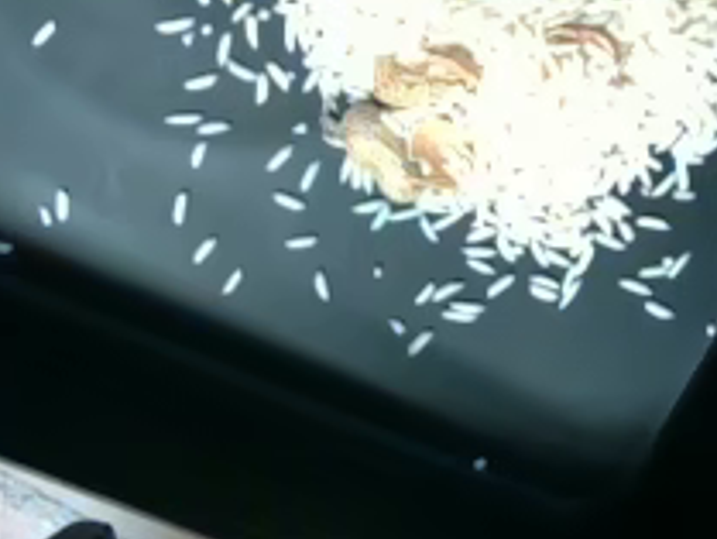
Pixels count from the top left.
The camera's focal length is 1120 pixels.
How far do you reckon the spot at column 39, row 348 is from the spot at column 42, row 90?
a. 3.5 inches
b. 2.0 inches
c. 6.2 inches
b
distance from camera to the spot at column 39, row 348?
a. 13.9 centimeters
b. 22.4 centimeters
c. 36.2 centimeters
b
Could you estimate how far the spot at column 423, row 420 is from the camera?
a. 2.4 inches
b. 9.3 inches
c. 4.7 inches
b
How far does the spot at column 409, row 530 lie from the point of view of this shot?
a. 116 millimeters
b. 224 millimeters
b
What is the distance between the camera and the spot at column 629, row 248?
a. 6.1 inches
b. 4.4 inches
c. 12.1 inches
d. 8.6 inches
d
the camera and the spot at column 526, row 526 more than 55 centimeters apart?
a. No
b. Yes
a
